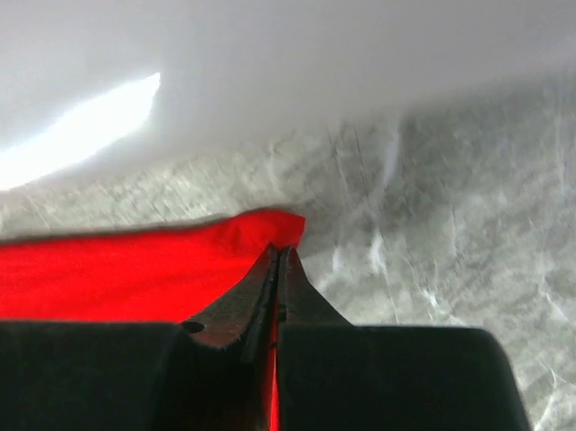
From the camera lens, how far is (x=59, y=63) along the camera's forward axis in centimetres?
12.1

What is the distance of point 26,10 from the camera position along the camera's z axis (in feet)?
0.376

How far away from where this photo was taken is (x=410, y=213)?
0.475 feet

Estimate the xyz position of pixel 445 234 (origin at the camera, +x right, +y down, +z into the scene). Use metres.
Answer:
(0.060, 0.007, 0.149)

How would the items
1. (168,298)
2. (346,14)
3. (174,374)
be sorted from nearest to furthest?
(174,374) → (346,14) → (168,298)

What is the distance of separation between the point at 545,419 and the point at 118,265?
221 millimetres

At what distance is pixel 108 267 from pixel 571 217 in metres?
0.179

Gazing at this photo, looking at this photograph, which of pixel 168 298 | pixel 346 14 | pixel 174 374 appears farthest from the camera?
pixel 168 298

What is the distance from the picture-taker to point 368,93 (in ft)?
0.411

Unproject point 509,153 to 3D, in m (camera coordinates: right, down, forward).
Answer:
(0.078, -0.022, 0.134)

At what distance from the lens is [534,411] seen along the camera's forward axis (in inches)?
7.71

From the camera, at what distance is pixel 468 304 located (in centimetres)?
16.5

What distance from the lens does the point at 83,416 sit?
0.030 meters

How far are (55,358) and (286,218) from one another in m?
0.113

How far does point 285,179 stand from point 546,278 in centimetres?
11.6

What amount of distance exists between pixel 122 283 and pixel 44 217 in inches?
1.49

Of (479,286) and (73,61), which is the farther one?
(479,286)

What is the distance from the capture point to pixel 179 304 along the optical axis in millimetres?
162

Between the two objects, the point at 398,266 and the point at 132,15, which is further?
the point at 398,266

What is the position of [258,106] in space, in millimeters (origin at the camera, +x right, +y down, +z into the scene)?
(-10, -36, 127)

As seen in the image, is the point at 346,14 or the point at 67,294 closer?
the point at 346,14

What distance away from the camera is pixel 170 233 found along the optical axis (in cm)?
14.8

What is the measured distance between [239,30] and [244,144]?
0.036 metres
